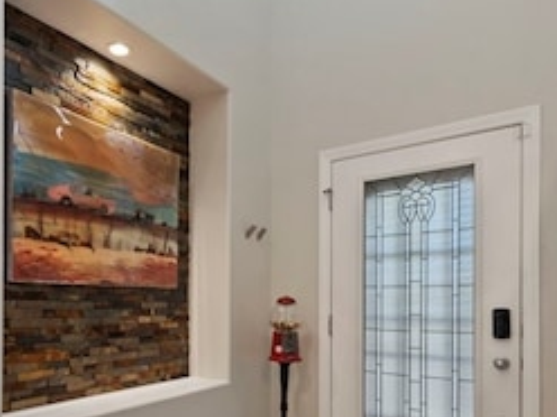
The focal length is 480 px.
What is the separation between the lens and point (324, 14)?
3465 mm

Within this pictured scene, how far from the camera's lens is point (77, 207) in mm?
2213

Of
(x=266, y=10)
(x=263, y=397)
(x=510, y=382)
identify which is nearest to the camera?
(x=510, y=382)

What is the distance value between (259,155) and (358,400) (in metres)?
1.66

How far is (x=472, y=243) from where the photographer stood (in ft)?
8.95

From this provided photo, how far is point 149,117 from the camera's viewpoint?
2838 millimetres

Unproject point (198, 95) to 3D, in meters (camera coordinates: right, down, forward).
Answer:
(-0.53, -0.63, 3.10)

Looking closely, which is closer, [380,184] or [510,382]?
[510,382]

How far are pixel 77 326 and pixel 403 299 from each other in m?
1.80

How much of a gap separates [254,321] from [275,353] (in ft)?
0.93

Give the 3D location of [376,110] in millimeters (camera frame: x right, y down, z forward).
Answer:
(512, -502, 3140)

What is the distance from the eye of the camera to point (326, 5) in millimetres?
3472

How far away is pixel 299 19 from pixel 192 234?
1.59m

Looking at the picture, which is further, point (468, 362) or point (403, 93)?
point (403, 93)

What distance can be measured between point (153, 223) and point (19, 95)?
0.94 meters

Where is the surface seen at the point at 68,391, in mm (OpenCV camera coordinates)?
(-1015, 877, 2045)

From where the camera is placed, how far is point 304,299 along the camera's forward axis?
312 centimetres

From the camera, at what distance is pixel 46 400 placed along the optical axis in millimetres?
1926

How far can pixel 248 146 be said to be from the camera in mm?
3205

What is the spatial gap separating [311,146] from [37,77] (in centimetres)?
169

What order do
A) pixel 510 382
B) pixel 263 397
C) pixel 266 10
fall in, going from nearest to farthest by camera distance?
pixel 510 382 → pixel 263 397 → pixel 266 10

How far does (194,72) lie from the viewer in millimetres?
2830
